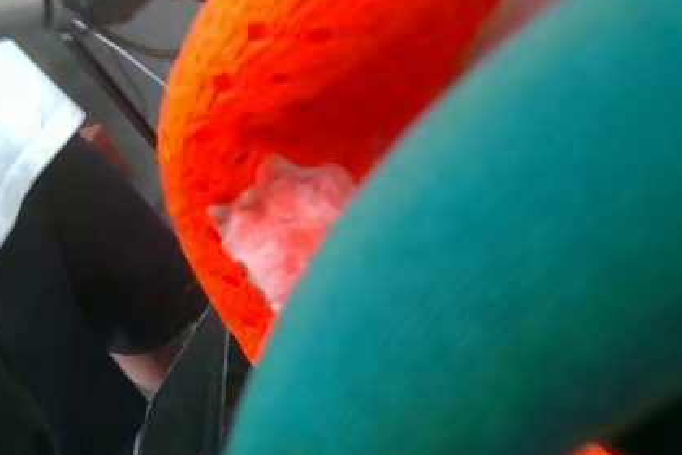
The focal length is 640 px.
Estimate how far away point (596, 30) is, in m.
0.049
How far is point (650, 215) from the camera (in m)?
0.049
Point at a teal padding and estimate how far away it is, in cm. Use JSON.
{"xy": [564, 259], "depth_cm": 5.0}
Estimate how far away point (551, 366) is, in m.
0.053
